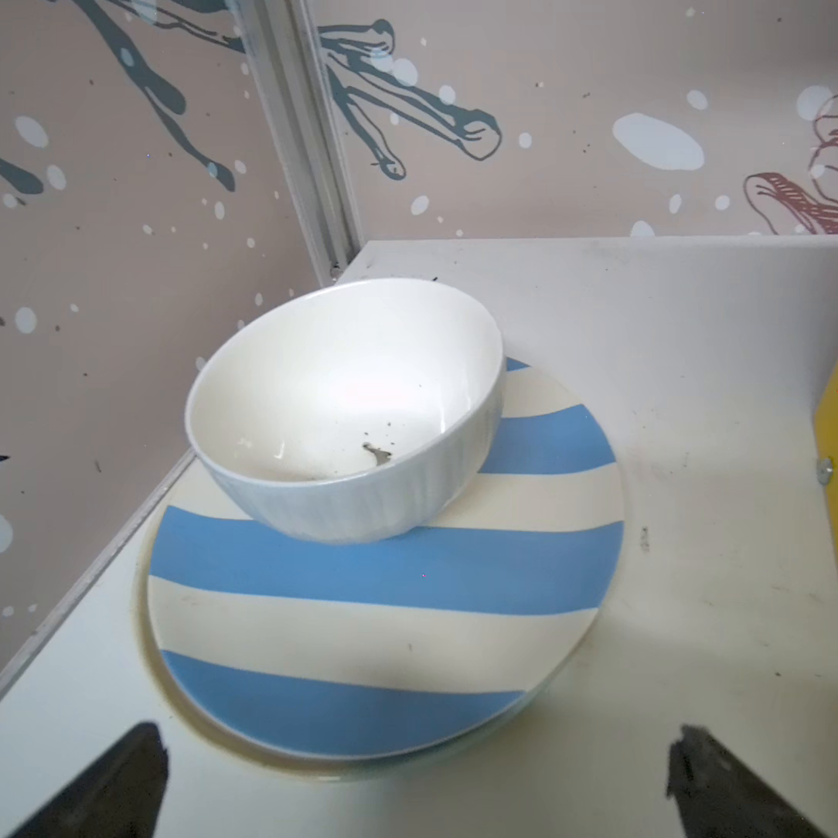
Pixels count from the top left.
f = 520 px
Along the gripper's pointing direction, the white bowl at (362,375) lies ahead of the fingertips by 17.3 cm.
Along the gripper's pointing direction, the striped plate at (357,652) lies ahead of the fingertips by 7.5 cm.
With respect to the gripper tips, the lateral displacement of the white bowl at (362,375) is 2.8 cm to the left.
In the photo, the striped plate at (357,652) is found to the left of the gripper.
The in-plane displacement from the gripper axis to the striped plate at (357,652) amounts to 2.4 cm to the left and 5.6 cm down.
